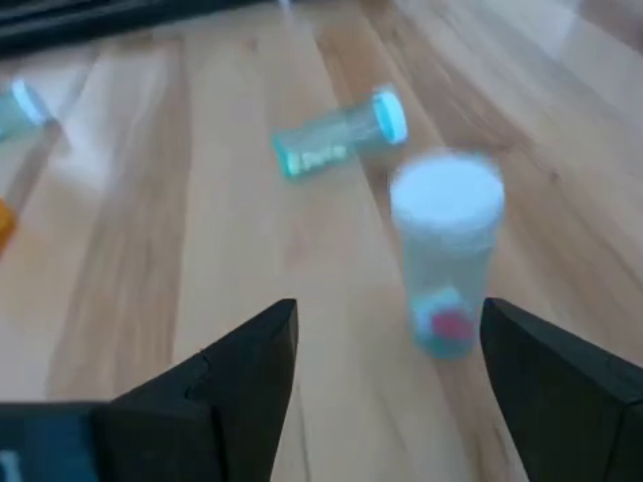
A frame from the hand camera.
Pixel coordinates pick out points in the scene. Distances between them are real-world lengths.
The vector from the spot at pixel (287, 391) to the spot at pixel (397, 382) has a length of 5.4cm.
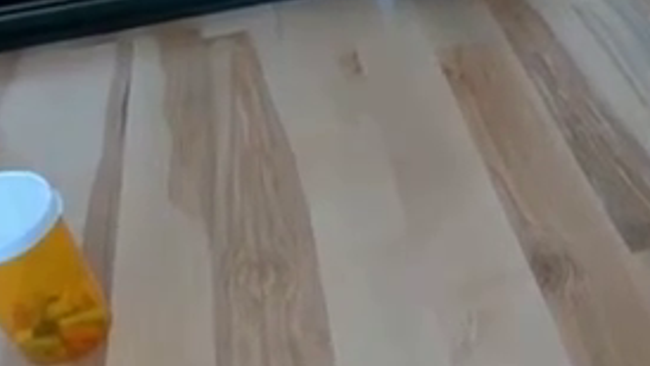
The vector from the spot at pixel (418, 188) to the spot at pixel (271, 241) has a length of 7.3cm.
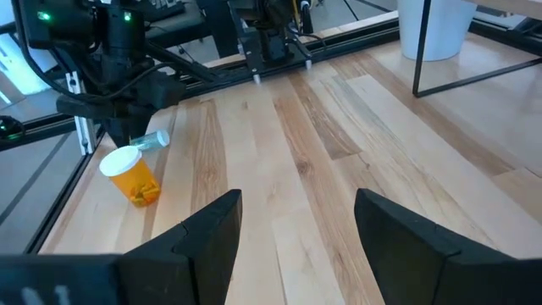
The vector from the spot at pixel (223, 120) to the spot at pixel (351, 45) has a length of 30.6cm.
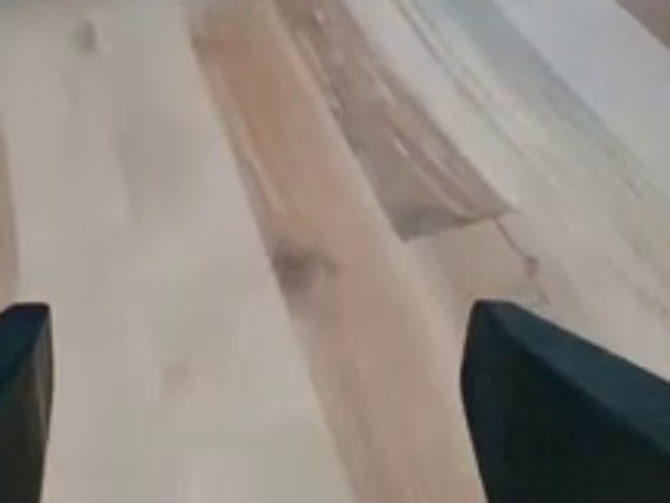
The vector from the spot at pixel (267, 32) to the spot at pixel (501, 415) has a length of 37.7cm.
